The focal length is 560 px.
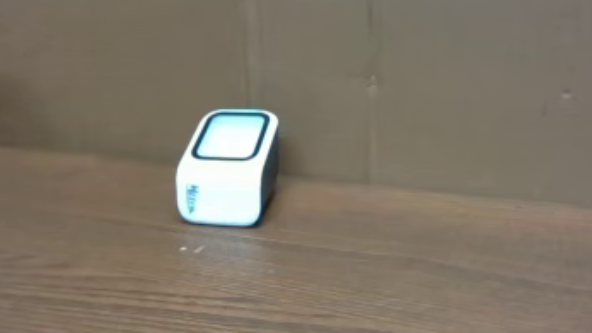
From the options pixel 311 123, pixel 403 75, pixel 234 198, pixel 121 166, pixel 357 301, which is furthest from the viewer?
pixel 121 166

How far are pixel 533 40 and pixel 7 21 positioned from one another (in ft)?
2.233

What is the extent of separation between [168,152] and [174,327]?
1.228ft

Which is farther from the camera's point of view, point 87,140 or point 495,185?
point 87,140

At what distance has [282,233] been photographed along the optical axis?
1.797 ft

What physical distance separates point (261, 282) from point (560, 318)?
0.233 meters

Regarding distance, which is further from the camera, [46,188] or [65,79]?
[65,79]

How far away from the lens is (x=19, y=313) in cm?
43.3

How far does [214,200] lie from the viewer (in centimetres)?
55.5

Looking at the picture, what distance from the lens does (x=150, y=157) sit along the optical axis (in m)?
0.765

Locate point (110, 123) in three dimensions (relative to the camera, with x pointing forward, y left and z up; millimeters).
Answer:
(772, 261, 59)

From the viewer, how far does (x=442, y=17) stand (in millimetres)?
568

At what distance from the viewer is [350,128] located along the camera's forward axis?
25.33 inches

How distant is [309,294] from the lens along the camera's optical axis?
0.447 m

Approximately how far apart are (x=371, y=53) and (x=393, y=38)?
0.028 m

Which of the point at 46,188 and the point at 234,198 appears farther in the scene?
the point at 46,188

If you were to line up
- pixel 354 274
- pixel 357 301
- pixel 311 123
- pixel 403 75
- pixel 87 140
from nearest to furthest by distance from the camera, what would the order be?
pixel 357 301 → pixel 354 274 → pixel 403 75 → pixel 311 123 → pixel 87 140

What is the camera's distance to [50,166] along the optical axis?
2.472 feet

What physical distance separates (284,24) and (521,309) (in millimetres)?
387

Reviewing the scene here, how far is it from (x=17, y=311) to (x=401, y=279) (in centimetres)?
31.8

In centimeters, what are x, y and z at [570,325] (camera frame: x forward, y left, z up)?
(40.1, -20.0, -11.6)

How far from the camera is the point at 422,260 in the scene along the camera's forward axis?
1.610 feet

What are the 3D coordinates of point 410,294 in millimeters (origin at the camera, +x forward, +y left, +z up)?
(443, -92, -103)
